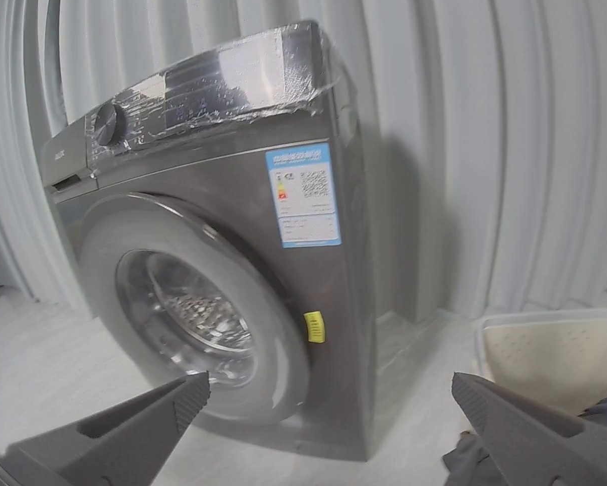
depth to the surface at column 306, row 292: 32 centimeters
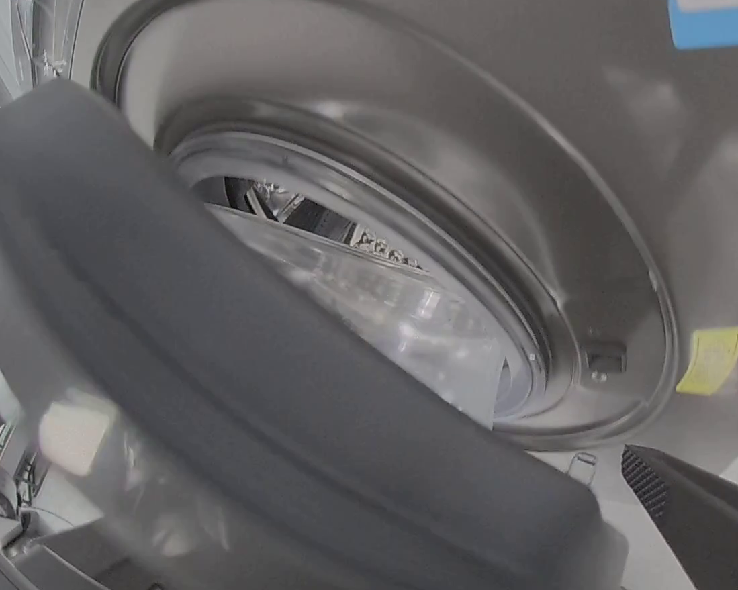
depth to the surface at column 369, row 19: 7 centimeters
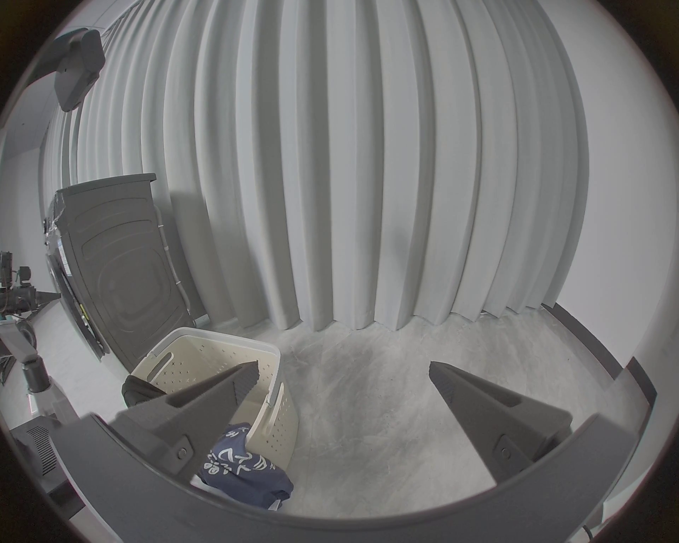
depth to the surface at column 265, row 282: 82 centimeters
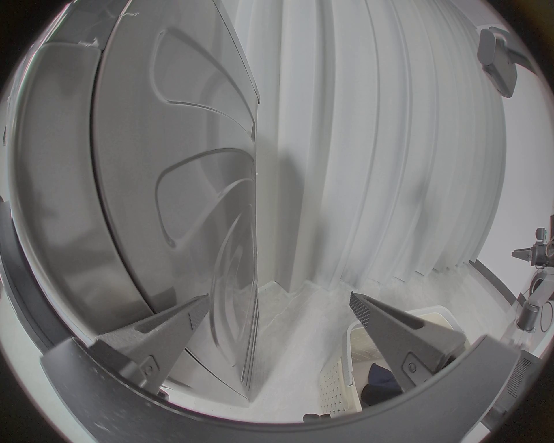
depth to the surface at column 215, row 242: 14 centimeters
